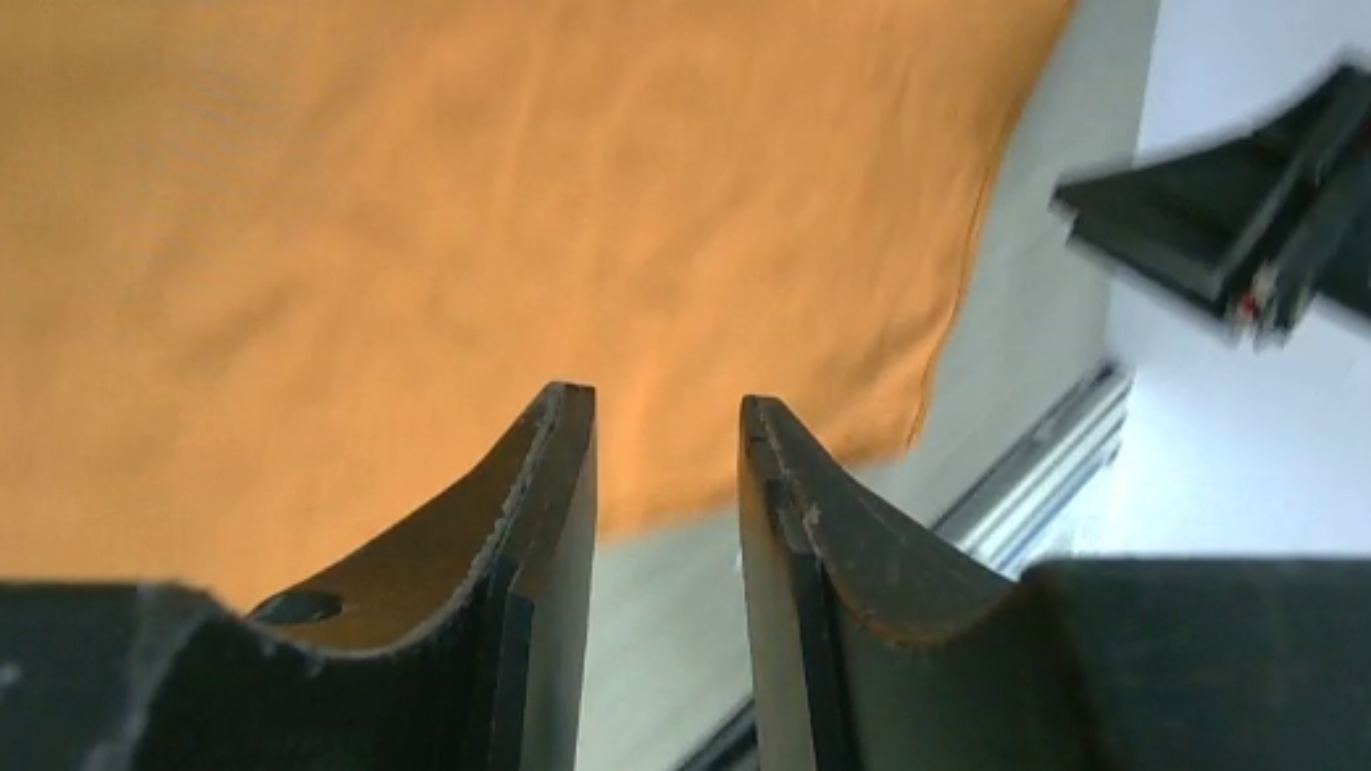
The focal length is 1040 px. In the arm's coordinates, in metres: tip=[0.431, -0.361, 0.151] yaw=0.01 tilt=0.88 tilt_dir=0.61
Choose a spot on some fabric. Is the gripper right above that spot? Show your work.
Fabric: pixel (343, 69)
Where the gripper would land: (251, 181)
Offset right in the image ≈ 0.025 m
Offset up in the image ≈ 0.022 m
Image right, in the arm's axes = (cos(yaw), sin(yaw)) = (cos(0.01), sin(0.01)) = (1.000, 0.010)
Image up, in the arm's axes = (-sin(yaw), cos(yaw)) = (-0.010, 1.000)
Move = offset right × image right + offset up × image up = 0.025 × (1.000, 0.010) + 0.022 × (-0.010, 1.000) = (0.025, 0.022) m
Target = tip + move = (0.431, -0.361) + (0.025, 0.022) = (0.456, -0.339) m
Distance to move = √(0.025² + 0.022²) = 0.033 m
Lined up (within 0.02 m)? 0.033 ≥ 0.02, so no
